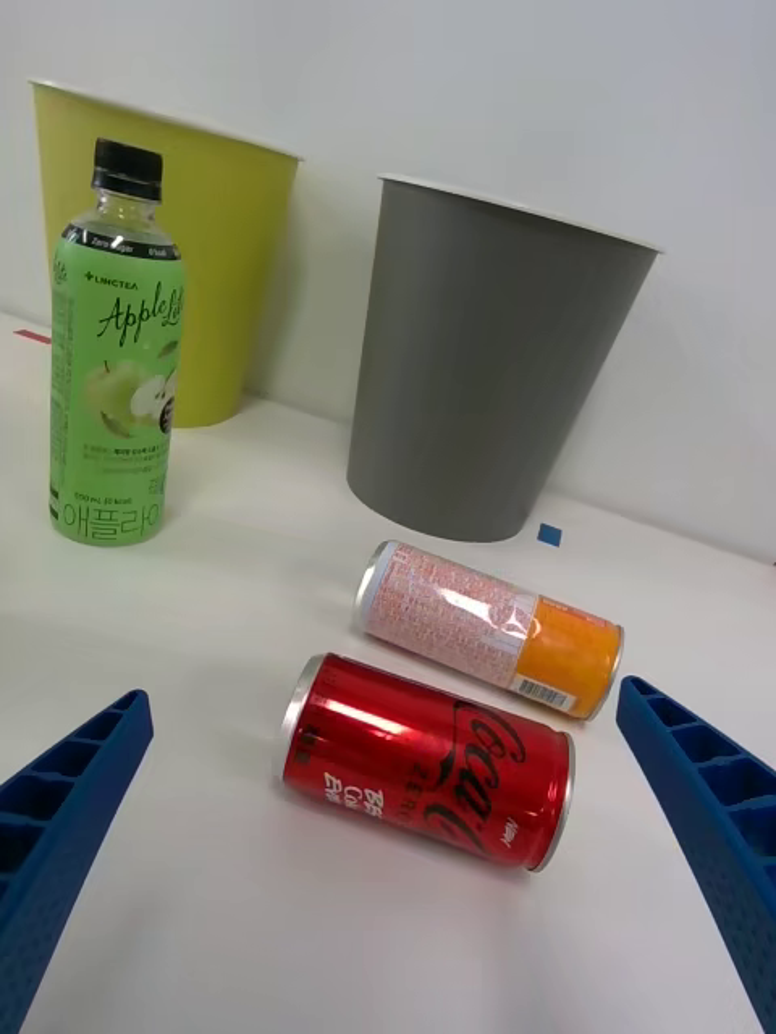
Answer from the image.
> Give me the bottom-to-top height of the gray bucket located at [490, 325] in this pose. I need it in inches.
8.7 inches.
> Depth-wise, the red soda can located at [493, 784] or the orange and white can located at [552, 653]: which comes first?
The red soda can.
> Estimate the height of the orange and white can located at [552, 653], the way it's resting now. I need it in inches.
2.1 inches.
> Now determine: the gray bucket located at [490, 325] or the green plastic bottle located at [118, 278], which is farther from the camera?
The gray bucket.
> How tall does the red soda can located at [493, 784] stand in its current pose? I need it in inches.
2.1 inches.
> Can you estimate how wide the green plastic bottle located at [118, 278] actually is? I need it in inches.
2.4 inches.
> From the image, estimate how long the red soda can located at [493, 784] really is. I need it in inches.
4.1 inches.
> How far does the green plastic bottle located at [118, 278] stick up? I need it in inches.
8.0 inches.
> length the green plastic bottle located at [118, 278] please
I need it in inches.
8.1 inches.
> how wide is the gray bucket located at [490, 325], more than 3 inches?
Yes.
